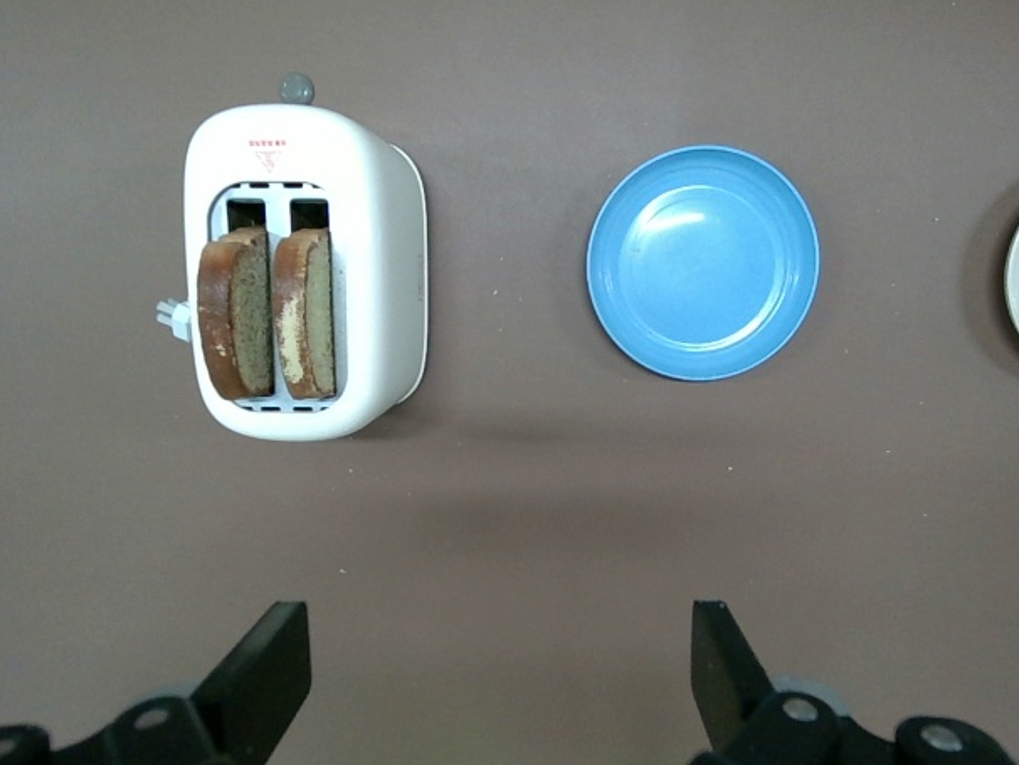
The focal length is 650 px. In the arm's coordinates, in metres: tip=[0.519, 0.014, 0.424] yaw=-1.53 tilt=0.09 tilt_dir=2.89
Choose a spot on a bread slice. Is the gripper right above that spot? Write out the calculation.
Bread slice: at (232, 268)
Where the gripper would land: (544, 355)
Gap right in the image: about -0.175 m
Gap up in the image: about 0.086 m
Image right, in the arm's axes = (cos(yaw), sin(yaw)) = (cos(-1.53), sin(-1.53)) = (0.041, -0.999)
Image up, in the arm's axes = (-sin(yaw), cos(yaw)) = (0.999, 0.041)
Move = gap right * image right + gap up * image up = -0.175 * (0.041, -0.999) + 0.086 * (0.999, 0.041) = (0.079, 0.178) m
New position = tip + move = (0.519, 0.014) + (0.079, 0.178) = (0.598, 0.192) m
Distance to move = sqrt(0.079^2 + 0.178^2) = 0.195 m
Lined up (within 0.02 m)? 0.195 >= 0.02, so no
